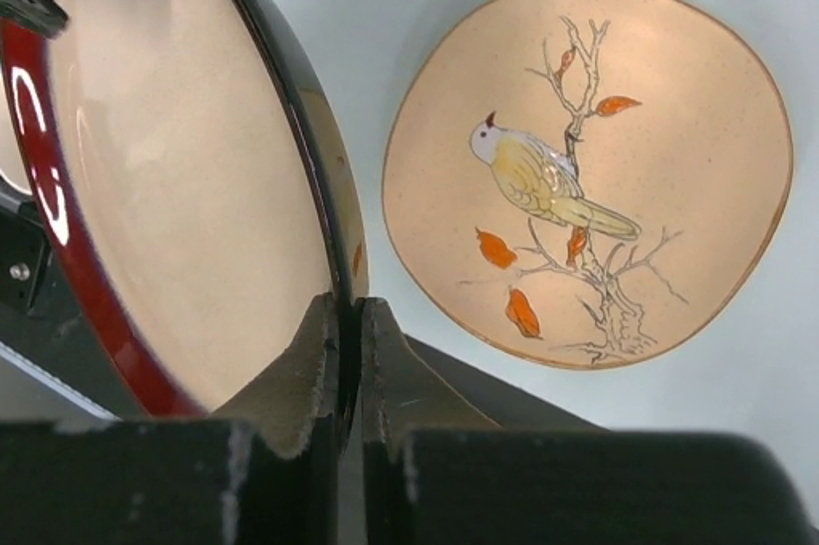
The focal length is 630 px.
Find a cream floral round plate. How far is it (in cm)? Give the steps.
Position in the image: (586, 184)
Opposite edges: (413, 86), (757, 258)
Size in pixels = √((757 - 413)² + (258 - 86)²) = 385 px
True size ≈ 19.6 cm
Depth = focal length × true size / size in pixels = 630 × 19.6 / 385 = 32.1 cm
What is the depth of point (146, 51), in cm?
18.4
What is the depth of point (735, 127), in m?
0.308
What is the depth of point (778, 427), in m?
0.328
